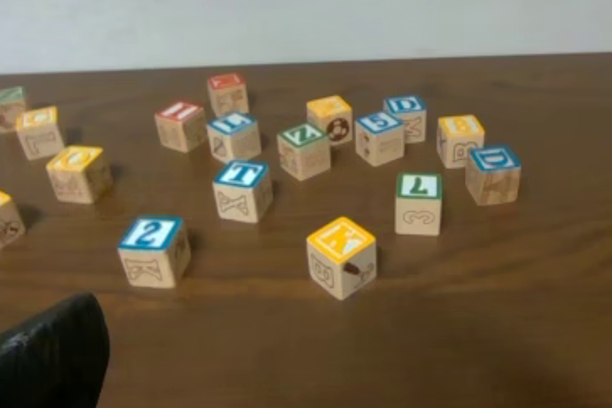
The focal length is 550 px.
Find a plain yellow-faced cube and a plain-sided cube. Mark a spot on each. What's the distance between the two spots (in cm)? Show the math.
Plain yellow-faced cube: pixel (343, 241), depth ≈ 31.6 cm
Plain-sided cube: pixel (155, 250), depth ≈ 31.1 cm
Difference in the image plane ≈ 10.7 cm
Depth difference = 31.6 - 31.1 = 0.5 cm
Total distance = √(difference in the image plane² + depth difference²) = √(10.7² + 0.5²) = 10.7 cm
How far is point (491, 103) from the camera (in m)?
0.53
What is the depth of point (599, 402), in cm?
26.2
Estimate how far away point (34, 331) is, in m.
0.08
